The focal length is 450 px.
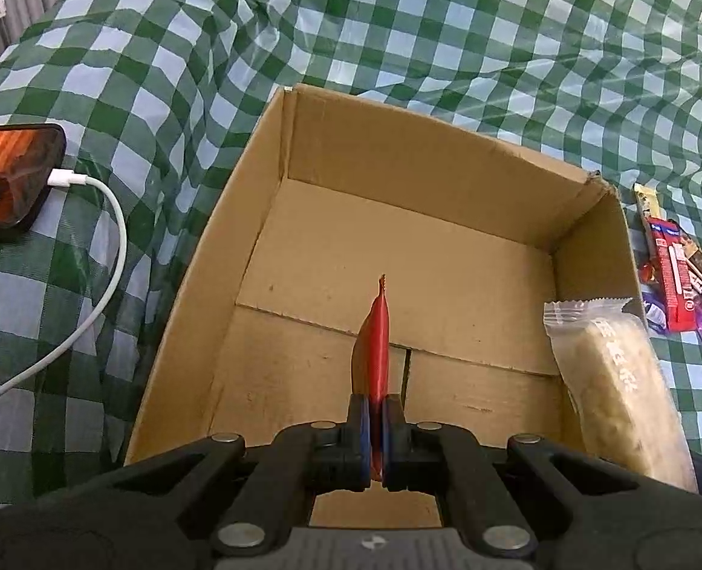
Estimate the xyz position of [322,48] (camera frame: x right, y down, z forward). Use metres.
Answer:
(-0.039, -0.297, 0.510)

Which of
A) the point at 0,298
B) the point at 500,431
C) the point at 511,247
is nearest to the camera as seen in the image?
the point at 0,298

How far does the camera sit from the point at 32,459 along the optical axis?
0.173 metres

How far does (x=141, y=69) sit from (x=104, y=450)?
27.4cm

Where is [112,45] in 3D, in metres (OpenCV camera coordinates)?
(-0.188, -0.187, 0.279)

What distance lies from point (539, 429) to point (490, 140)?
225mm

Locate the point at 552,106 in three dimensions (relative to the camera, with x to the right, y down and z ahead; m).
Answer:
(0.250, -0.228, 0.495)

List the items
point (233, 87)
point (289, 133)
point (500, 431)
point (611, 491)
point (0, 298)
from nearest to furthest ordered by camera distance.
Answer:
point (611, 491) → point (0, 298) → point (500, 431) → point (289, 133) → point (233, 87)

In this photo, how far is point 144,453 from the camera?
185 mm

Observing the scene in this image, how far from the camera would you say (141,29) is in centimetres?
30.2

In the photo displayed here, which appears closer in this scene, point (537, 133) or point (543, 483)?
point (543, 483)

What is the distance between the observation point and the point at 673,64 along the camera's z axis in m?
0.454

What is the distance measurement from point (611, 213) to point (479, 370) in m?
0.167

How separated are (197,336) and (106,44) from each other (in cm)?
24.2

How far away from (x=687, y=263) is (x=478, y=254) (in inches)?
12.38

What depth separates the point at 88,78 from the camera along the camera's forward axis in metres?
0.256

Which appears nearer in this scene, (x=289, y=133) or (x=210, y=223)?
(x=210, y=223)

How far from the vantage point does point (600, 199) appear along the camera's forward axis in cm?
32.8

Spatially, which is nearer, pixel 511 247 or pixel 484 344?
pixel 484 344

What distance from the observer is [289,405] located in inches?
11.62

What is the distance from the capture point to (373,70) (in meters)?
0.517

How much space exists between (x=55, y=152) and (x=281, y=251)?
192 mm

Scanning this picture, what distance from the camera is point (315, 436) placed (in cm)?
10.2
